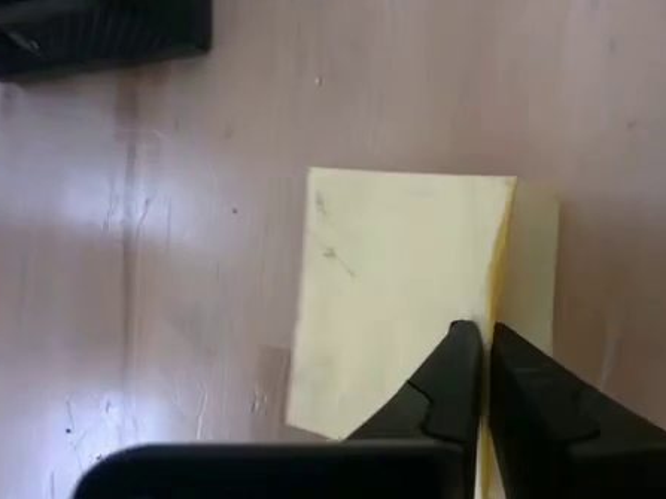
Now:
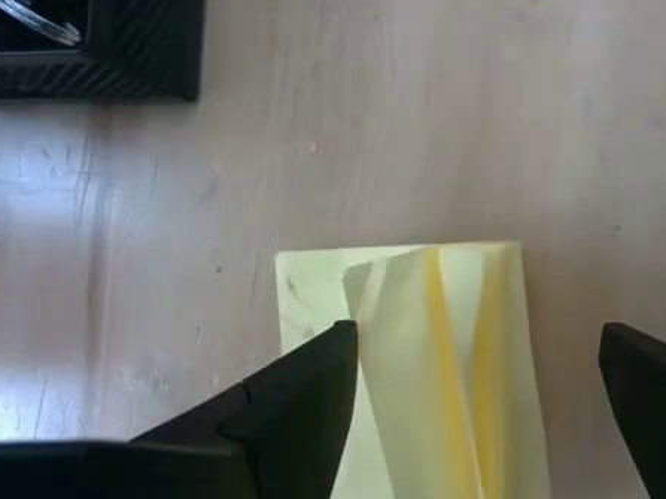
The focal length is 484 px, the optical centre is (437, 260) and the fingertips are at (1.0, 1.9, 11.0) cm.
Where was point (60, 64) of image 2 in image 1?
[74, 14]
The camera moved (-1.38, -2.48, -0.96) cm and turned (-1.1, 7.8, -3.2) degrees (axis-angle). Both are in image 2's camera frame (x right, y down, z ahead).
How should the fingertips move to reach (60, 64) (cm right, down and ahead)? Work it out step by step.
Match in image 1: (74, 14)
Lens distortion: small
With the camera's turn undone = (74, 14) rotated by (1.1, -7.8, 3.2) degrees = (-29, -54)
Parallax in y = -54 - 64 = -118 px
Pixels from centre = -54 - 260 = -314 px
Depth = (focal length * move down - pixels from centre * move ahead) / parallax = (484 * (-2.48) - (-314) * (-0.96)) / (-118) = (-1200.32 - 301.44) / (-118) = -1501.76 / (-118) = 12.7 cm
Right of the camera = (x - centre x) * depth / focal length = (60 - 437) * 12.7 / 484 = -9.9 cm
Down from the camera = (y - centre y) * depth / focal length = (64 - 260) * 12.7 / 484 = -5.1 cm
From the fingertips = (right, down, depth) - fingertips = (-9.9, -5.1, 12.7) - (1.0, 1.9, 11.0) = (-10.9, -7.0, 1.7) cm
Would the fingertips close on that exact spot? no
